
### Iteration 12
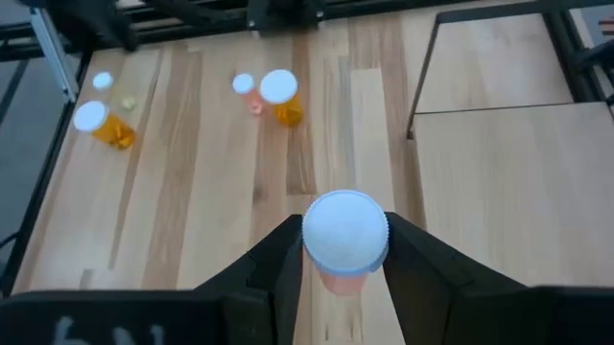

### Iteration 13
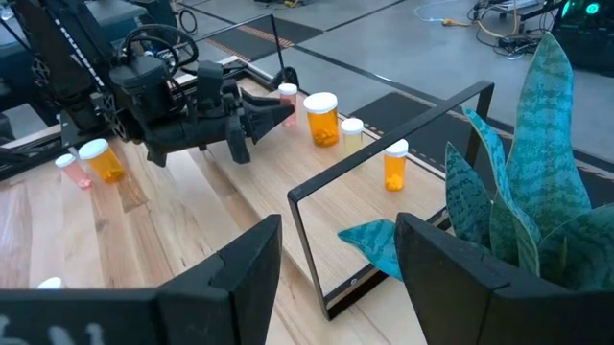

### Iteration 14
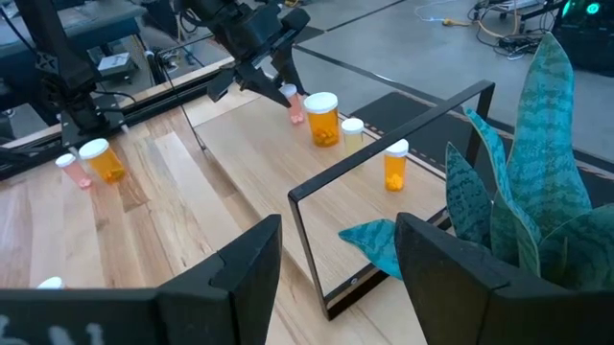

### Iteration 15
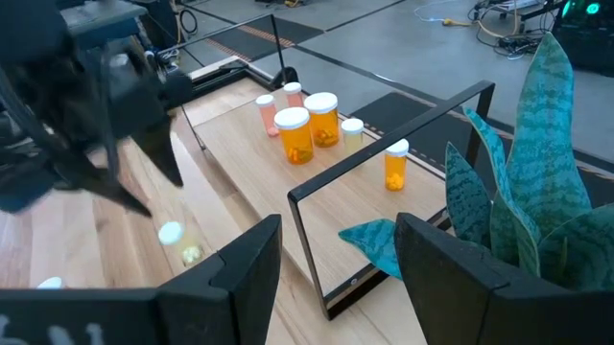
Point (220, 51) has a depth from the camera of 346 cm.
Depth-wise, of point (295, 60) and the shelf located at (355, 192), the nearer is the shelf located at (355, 192).
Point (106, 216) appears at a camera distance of 48 cm.
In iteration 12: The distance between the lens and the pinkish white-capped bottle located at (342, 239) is 9 cm.
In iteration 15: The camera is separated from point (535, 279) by 6 cm.
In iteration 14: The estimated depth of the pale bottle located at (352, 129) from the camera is 38 cm.
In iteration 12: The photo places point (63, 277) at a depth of 39 cm.
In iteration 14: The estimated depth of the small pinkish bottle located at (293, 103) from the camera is 49 cm.
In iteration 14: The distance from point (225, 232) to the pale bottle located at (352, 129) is 22 cm.
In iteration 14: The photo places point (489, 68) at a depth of 239 cm.
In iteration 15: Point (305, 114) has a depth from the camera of 39 cm.
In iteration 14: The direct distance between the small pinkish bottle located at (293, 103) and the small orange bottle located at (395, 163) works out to 21 cm.
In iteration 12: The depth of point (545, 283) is 27 cm.
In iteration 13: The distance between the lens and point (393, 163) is 34 cm.
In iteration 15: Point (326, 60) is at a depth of 299 cm.
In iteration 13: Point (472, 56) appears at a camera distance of 264 cm.
